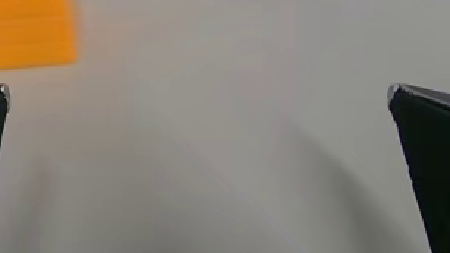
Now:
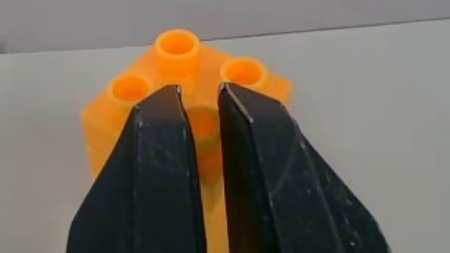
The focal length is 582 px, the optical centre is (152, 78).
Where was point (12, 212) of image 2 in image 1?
out of view
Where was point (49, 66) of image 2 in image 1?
out of view
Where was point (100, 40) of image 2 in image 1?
out of view
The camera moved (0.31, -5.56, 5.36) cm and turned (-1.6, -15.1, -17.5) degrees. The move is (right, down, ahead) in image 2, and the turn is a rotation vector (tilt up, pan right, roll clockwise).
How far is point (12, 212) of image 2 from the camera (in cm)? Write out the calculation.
In image 1: out of view, so can't triangulate
Depth ≈ 14.1 cm
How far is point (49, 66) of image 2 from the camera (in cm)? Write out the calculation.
In image 1: out of view, so can't triangulate
Depth ≈ 18.3 cm
